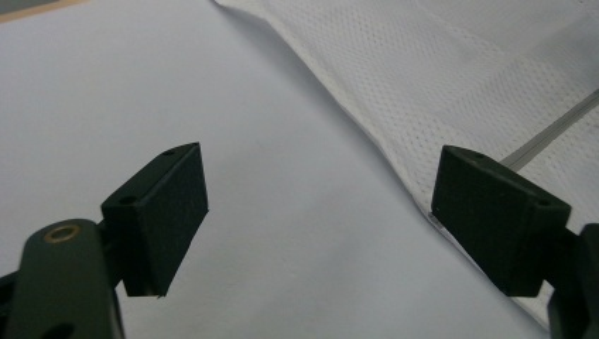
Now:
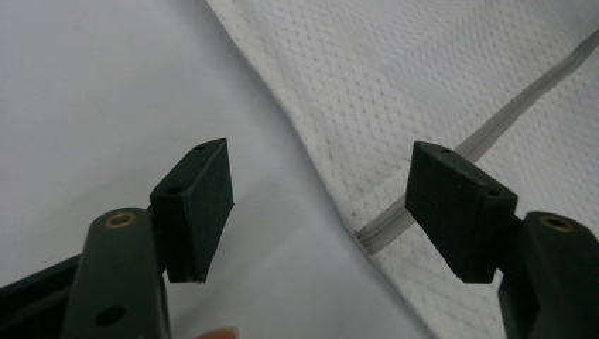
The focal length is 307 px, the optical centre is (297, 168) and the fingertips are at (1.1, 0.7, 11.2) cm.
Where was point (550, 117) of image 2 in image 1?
[581, 140]
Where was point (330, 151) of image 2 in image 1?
[405, 164]
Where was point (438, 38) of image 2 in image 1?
[477, 91]
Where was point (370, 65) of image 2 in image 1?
[428, 111]
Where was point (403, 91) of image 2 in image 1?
[453, 126]
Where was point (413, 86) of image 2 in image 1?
[461, 123]
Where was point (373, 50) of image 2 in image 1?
[429, 102]
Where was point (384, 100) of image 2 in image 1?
[440, 133]
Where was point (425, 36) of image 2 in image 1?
[466, 90]
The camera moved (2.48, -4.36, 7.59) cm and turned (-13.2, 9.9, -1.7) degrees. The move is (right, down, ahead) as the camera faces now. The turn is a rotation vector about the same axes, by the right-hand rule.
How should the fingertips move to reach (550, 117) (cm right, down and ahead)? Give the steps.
Same point in image 1: (581, 140)
Lens distortion: small
Corrected for the turn = (581, 140) rotated by (13.2, -9.9, 1.7) degrees = (506, 81)
Shift in x = 506 − 550 = -44 px
Pixels from centre = 506 − 297 = 209 px
Depth = (focal length × move right − pixels from centre × move ahead) ÷ shift = (307 × 2.48 − 209 × 7.59) ÷ (-44) = (761.36 − 1586.31) ÷ (-44) = -824.95 ÷ (-44) = 18.7 cm
Right of the camera ≈ 15.6 cm
Down from the camera ≈ -3.2 cm
From the fingertips = (right, down, depth) − fingertips = (15.6, -3.2, 18.7) − (1.1, 0.7, 11.2) = (14.5, -3.9, 7.5) cm
Between the fingers? no
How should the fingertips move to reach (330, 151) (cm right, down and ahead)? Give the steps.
Same point in image 1: (405, 164)
Lens distortion: small
Corrected for the turn = (405, 164) rotated by (13.2, -9.9, 1.7) degrees = (351, 96)
Shift in y = 96 − 151 = -55 px
Pixels from centre = 96 − 168 = -72 px
Depth = (focal length × move down − pixels from centre × move ahead) ÷ shift = (307 × (-4.36) − (-72) × 7.59) ÷ (-55) = (-1338.52 − (-546.48)) ÷ (-55) = -792.04 ÷ (-55) = 14.4 cm
Right of the camera = (x − centre x) × depth ÷ focal length = (330 − 297) × 14.4 ÷ 307 = 1.5 cm
Down from the camera = (y − centre y) × depth ÷ focal length = (151 − 168) × 14.4 ÷ 307 = -0.8 cm
From the fingertips = (right, down, depth) − fingertips = (1.5, -0.8, 14.4) − (1.1, 0.7, 11.2) = (0.4, -1.5, 3.2) cm
Between the fingers? no
